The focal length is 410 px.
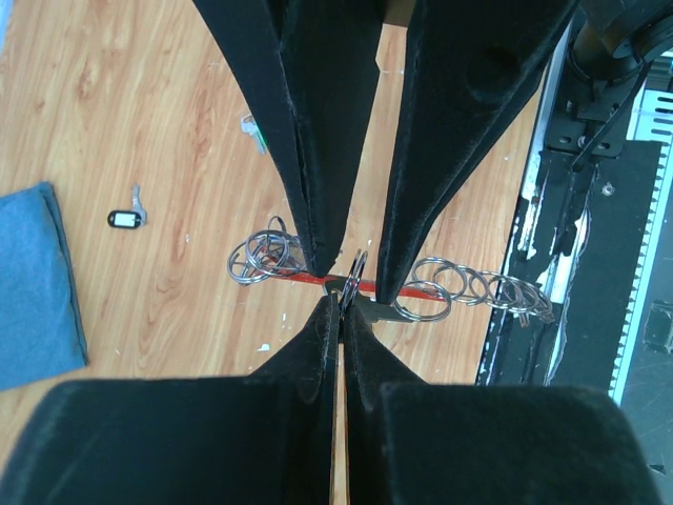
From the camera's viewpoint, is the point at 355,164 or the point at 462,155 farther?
the point at 355,164

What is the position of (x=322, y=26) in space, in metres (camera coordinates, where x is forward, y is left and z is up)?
(0.079, 0.004, 0.045)

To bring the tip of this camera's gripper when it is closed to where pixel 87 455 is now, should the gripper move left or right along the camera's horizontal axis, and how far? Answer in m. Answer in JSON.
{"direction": "left", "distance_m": 0.019}

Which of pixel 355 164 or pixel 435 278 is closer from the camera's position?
pixel 355 164

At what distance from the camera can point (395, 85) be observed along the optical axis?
44.9cm

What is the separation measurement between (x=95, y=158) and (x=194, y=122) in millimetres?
145

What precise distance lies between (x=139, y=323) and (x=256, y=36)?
49.8 cm

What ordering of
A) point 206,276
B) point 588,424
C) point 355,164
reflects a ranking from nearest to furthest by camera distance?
point 588,424
point 355,164
point 206,276

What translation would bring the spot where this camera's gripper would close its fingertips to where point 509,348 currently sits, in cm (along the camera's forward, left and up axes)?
(26.1, -16.8, -7.4)

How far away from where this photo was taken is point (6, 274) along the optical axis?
0.517 m

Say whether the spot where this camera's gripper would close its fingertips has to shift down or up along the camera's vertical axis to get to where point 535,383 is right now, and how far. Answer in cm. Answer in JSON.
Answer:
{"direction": "down", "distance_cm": 10.7}

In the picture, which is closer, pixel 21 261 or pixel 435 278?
pixel 435 278

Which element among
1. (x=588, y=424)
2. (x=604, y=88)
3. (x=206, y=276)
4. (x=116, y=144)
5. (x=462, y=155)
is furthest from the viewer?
(x=116, y=144)

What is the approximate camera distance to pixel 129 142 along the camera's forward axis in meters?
0.514

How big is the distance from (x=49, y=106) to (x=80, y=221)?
166mm

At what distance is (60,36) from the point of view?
0.546 meters

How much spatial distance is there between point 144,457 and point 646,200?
47.8 cm

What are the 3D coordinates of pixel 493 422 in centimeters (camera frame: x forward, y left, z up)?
(3.2, -1.2, -1.3)

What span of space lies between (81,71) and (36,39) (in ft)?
0.297

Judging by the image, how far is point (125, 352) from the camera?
497 mm

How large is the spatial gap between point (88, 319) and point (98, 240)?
0.100 metres

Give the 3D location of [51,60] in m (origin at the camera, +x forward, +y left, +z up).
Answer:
(0.547, 0.393, 0.263)

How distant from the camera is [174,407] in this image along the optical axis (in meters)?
0.033

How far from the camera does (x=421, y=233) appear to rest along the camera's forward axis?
0.098 meters

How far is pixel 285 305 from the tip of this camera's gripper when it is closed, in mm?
319

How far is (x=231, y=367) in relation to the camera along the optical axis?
0.468m

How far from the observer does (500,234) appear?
0.419 m
